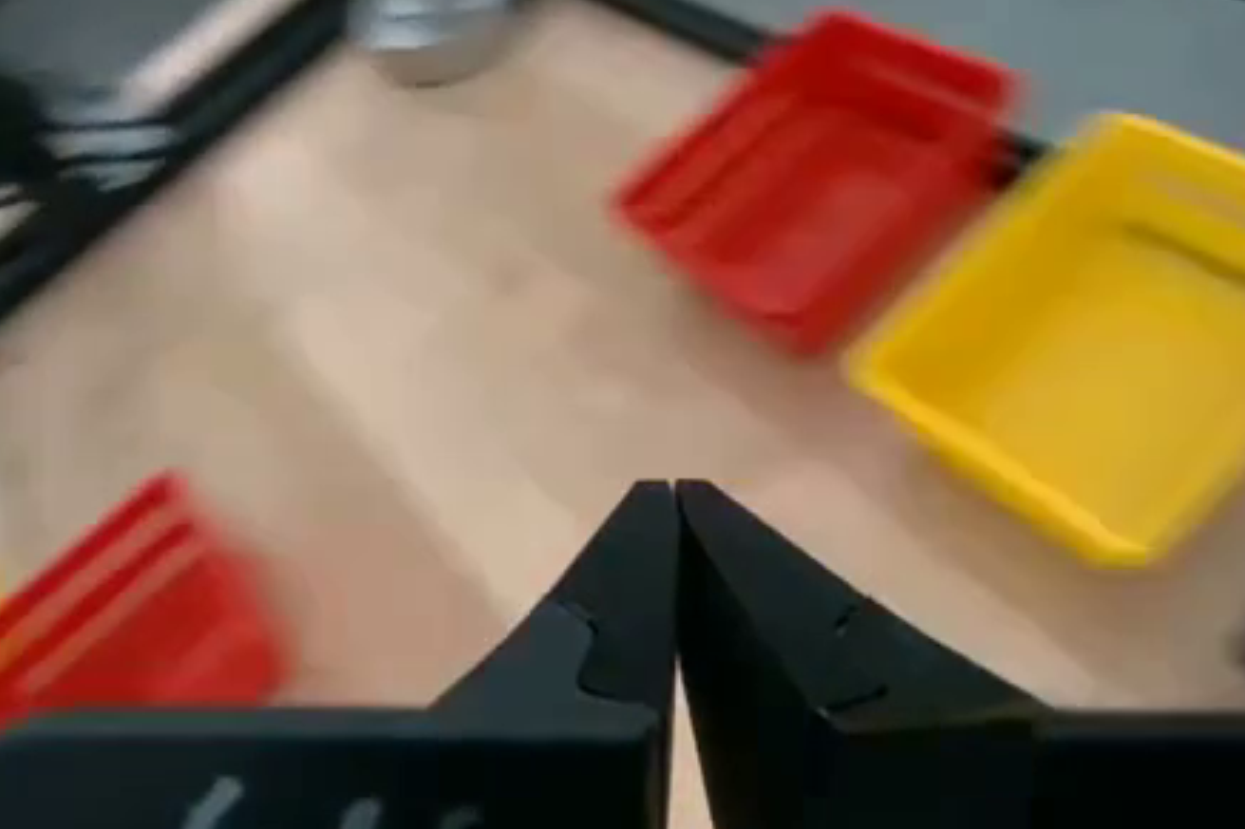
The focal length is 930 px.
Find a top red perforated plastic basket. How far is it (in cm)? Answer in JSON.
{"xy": [799, 197], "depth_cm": 45.8}
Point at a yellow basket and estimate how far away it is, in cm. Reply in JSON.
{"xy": [1175, 286], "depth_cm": 36.2}
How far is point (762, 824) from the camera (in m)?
0.07
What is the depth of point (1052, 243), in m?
0.37
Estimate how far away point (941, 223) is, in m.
0.42
